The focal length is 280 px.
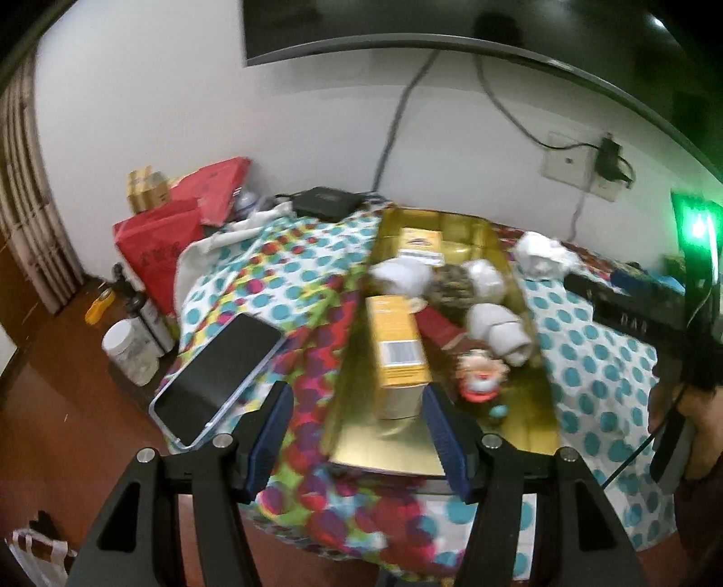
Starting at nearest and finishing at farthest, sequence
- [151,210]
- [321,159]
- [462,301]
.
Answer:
[462,301]
[151,210]
[321,159]

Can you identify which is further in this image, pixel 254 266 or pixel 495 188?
pixel 495 188

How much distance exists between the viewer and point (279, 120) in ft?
1.467

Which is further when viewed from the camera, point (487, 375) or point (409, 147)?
point (409, 147)

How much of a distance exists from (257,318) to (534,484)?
0.276 meters

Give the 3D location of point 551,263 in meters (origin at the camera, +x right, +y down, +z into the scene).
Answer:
(0.269, -0.067, 0.312)

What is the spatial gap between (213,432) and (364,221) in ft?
1.255

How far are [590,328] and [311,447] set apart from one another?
0.354 metres

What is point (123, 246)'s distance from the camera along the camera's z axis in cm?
32.7

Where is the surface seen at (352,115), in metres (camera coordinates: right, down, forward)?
(-0.008, -0.357, 0.412)

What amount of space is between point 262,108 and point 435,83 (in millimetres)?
344

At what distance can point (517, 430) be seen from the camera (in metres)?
0.187

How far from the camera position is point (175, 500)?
0.184 feet

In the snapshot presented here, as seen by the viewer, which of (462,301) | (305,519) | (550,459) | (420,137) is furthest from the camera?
(420,137)

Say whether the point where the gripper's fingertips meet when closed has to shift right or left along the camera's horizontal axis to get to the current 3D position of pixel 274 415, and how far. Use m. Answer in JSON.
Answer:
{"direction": "left", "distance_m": 0.029}

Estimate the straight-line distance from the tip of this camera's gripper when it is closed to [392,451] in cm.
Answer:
9.4

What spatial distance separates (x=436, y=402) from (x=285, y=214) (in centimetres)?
44.7

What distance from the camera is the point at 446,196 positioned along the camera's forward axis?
467 mm

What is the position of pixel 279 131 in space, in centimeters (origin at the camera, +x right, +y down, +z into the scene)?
(-15.8, -37.0, 46.4)

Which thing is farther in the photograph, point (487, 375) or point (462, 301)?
point (462, 301)

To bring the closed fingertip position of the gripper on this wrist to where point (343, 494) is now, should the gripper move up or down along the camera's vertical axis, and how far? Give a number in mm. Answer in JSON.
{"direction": "down", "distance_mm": 92}

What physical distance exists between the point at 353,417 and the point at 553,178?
50.1 cm

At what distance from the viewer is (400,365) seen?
17.9 cm

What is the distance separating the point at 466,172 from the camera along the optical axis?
1.386 ft

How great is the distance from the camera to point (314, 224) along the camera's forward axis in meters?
0.441

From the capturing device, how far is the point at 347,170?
0.494 metres

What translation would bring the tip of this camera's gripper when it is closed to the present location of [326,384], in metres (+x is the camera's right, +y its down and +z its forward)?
(-0.026, 0.028, 0.103)
